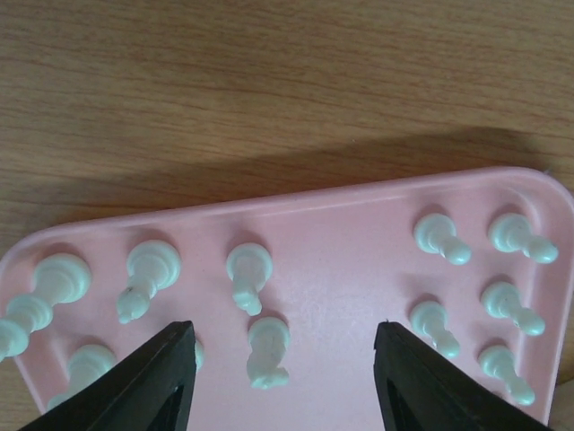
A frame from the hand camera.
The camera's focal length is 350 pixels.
I'd like the distance from the camera to the pink tray at <359, 296>.
~14.7 centimetres
Is the surface at <391, 30> farther from the camera than the surface at <326, 259>, or is it the other way around?
the surface at <326, 259>
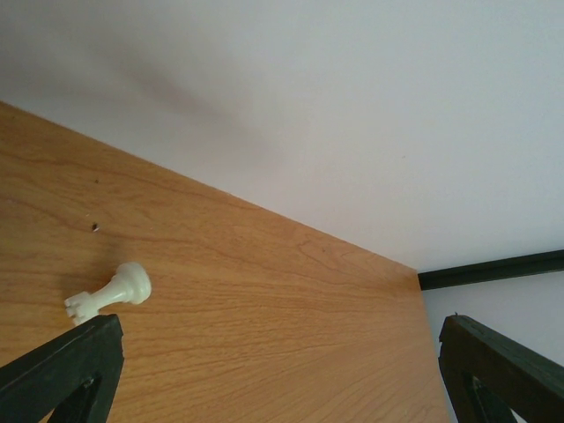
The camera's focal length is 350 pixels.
I'd like the distance from the camera to the surface at <448, 250>.
~47.0 centimetres
Is the surface at <241, 38> farther from the camera than the black frame bar at <489, 269>, or is it the other way around?
the black frame bar at <489, 269>
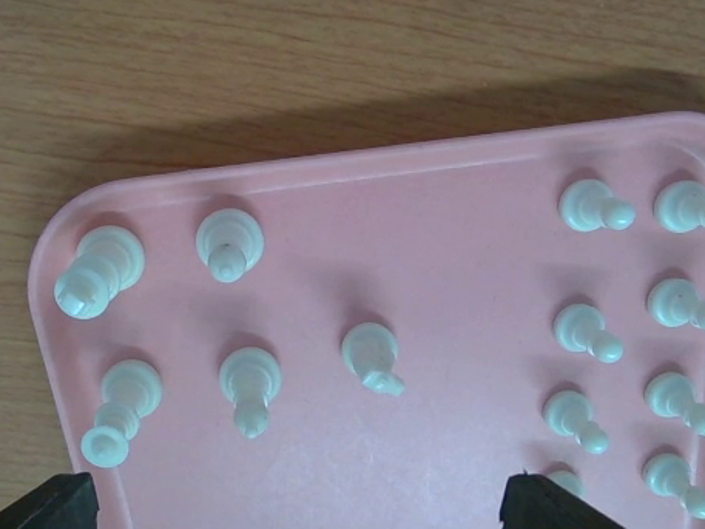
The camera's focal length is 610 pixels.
I'd like the distance from the camera to the pink tray at <426, 278>.
~19.2 centimetres
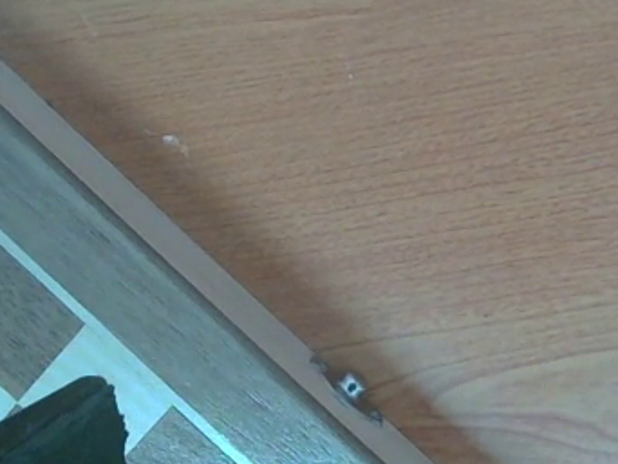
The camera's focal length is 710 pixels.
I'd like the distance from the camera to the surface at <121, 434>.
~9.9 centimetres
